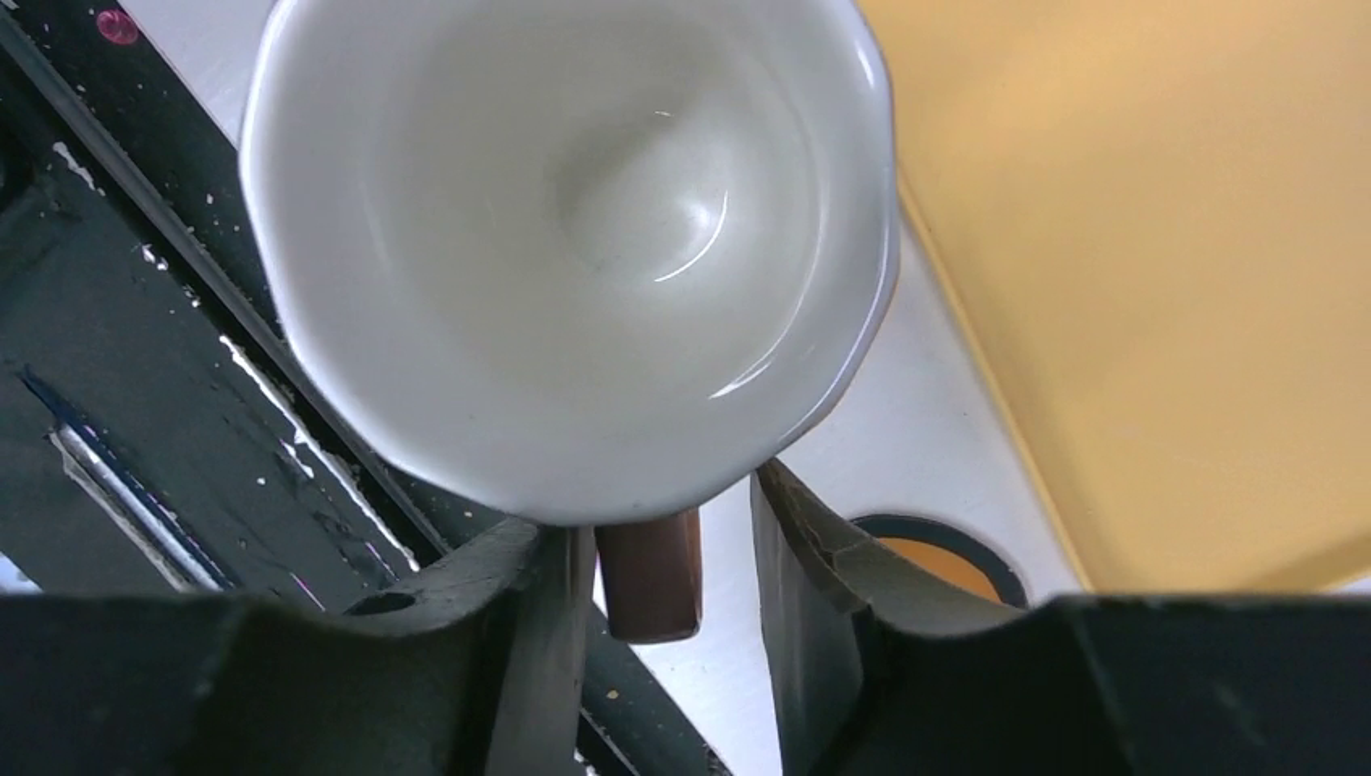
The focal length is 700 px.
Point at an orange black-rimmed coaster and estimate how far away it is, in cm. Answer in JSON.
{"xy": [925, 540], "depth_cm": 22.7}
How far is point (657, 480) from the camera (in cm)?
8.5
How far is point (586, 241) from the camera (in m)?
0.104
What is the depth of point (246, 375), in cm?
21.9
